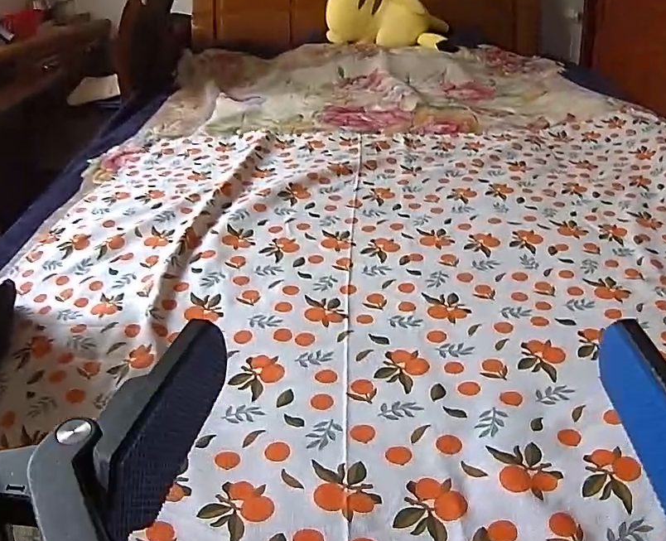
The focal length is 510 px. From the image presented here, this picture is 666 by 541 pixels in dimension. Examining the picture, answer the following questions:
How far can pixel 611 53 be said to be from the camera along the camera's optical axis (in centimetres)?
144.9

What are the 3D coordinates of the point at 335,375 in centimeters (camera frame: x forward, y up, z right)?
(46.1, -9.6, 0.0)

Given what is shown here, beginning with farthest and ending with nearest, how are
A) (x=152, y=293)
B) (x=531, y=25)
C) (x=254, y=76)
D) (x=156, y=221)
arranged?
(x=531, y=25) > (x=254, y=76) > (x=156, y=221) > (x=152, y=293)

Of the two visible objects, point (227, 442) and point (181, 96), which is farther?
point (181, 96)

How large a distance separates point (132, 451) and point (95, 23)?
7.114 ft

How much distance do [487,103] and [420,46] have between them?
0.499 m

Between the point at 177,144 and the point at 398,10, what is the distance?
999 mm

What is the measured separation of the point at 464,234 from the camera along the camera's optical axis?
2.232 ft

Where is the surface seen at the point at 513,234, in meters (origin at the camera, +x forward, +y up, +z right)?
(0.667, 0.047, 0.244)

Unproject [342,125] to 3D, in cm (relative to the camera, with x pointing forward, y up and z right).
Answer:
(111.1, 32.0, 1.8)

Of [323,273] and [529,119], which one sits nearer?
[323,273]

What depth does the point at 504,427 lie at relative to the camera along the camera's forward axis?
0.389 meters

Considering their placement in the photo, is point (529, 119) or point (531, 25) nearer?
point (529, 119)

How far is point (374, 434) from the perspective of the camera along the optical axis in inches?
15.58

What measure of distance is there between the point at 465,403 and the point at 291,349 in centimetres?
17.4

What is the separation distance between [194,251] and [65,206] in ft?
1.037

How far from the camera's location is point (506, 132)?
1.020 metres

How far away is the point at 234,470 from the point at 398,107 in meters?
1.046

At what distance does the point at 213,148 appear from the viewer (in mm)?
1009

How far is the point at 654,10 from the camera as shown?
113.8 centimetres

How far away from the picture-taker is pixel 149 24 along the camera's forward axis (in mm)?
1307

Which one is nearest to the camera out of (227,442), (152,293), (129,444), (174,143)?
(129,444)

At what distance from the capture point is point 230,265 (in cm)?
62.8
